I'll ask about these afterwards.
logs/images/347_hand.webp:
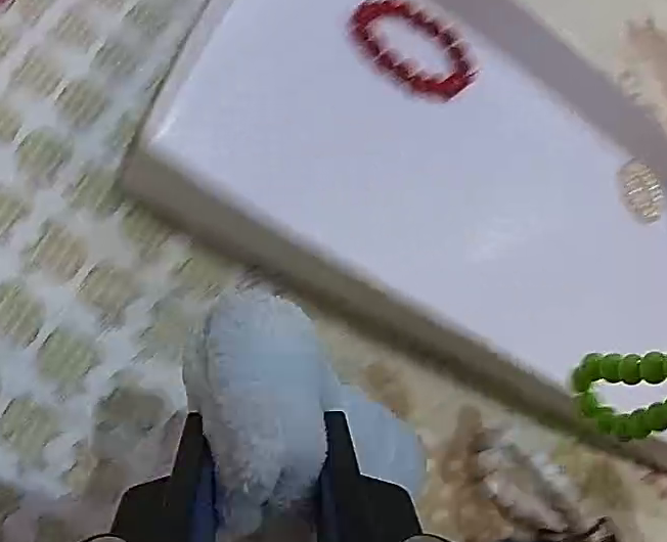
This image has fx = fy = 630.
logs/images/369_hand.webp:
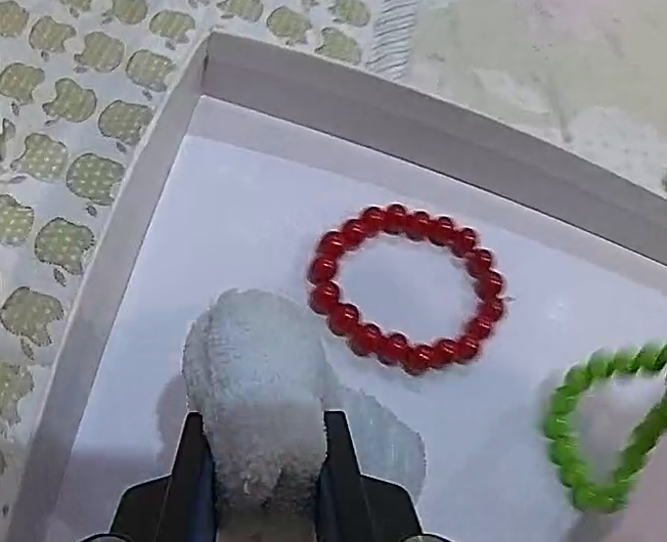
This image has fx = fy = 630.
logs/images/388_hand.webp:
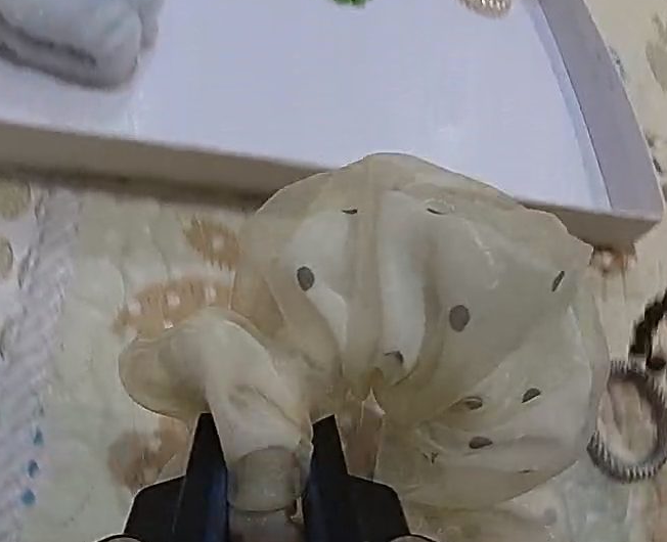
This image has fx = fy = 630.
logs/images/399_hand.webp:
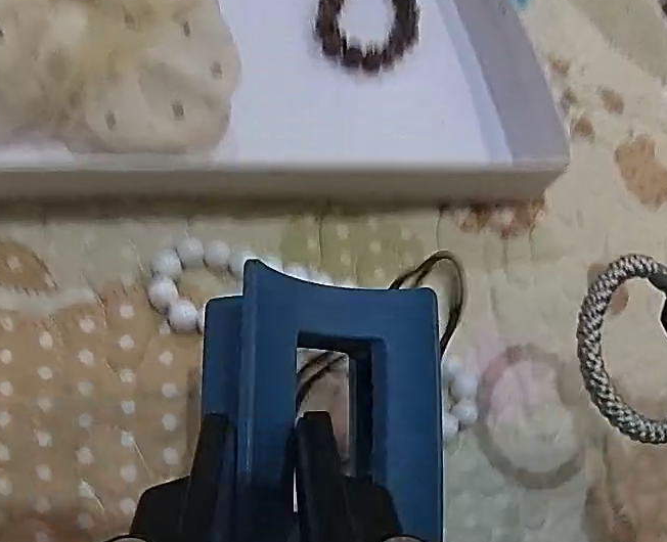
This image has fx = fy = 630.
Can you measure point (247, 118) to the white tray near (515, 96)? Straight-line distance, point (247, 118) to the white tray near (515, 96): 12.7 cm.
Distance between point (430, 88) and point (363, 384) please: The distance separating point (430, 88) and point (363, 384) is roughly 17.8 cm.
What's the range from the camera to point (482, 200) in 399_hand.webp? The camera is separated from point (482, 200) in 399_hand.webp by 26.0 cm.
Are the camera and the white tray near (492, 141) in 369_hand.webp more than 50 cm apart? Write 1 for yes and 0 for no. 0
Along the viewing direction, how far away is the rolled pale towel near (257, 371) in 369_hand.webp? The image puts the rolled pale towel near (257, 371) in 369_hand.webp at a depth of 10.8 cm.
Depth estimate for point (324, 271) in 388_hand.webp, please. The distance from the camera to point (324, 271) in 388_hand.webp comes out to 11.0 cm.
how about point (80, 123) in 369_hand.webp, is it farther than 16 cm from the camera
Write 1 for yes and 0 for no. 1
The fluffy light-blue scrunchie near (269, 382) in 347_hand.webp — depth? The fluffy light-blue scrunchie near (269, 382) in 347_hand.webp appears at a camera distance of 10.8 cm.
